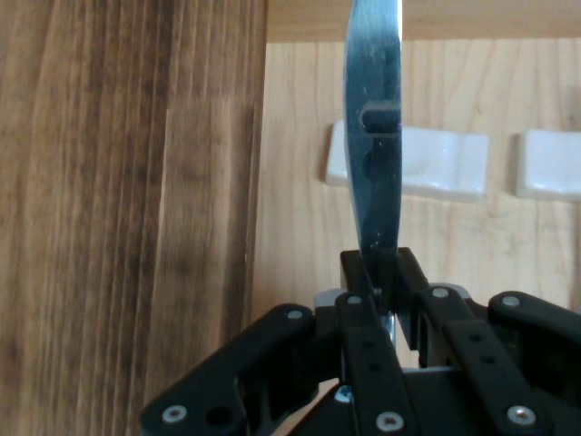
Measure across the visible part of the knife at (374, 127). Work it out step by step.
Physical size ≈ 1.7 cm
Opposite edges: (345, 127), (401, 127)
Size in pixels = 401 − 345 = 56 px
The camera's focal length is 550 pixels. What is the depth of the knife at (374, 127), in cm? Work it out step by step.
Depth = focal length × physical size ÷ size in pixels = 550 × 1.7 ÷ 56 = 16.7 cm
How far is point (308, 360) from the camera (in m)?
0.140
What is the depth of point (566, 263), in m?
0.364
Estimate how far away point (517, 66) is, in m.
0.388
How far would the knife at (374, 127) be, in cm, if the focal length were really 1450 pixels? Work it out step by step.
Depth = focal length × physical size ÷ size in pixels = 1450 × 1.7 ÷ 56 = 44.0 cm
